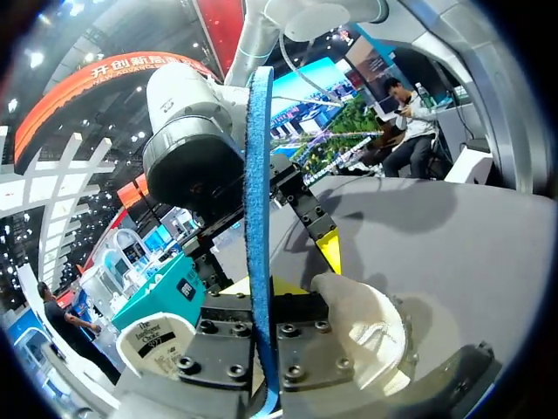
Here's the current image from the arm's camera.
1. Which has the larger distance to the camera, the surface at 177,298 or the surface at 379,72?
The surface at 379,72.
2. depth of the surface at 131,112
351 centimeters.
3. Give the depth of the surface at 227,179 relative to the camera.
15 centimeters.
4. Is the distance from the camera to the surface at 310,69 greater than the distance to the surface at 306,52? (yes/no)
No.
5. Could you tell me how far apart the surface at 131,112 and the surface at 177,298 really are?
571 centimeters.
